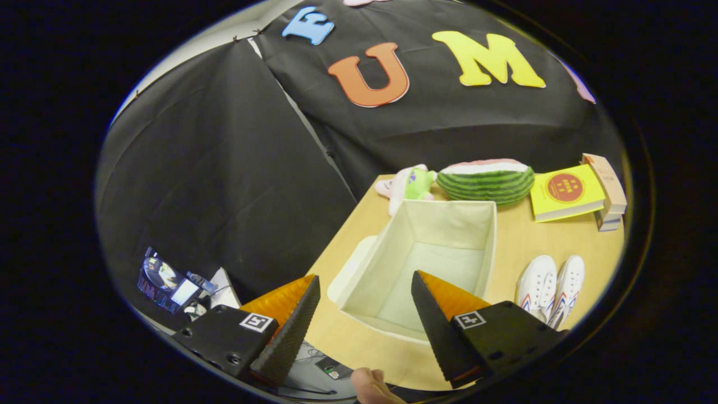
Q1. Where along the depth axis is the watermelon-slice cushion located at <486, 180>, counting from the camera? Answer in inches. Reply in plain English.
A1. The depth is 15.0 inches.

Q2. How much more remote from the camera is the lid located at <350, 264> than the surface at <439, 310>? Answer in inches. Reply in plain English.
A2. About 17.9 inches further away.

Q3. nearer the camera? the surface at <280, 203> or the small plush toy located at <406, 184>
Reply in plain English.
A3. The small plush toy located at <406, 184>, I think.

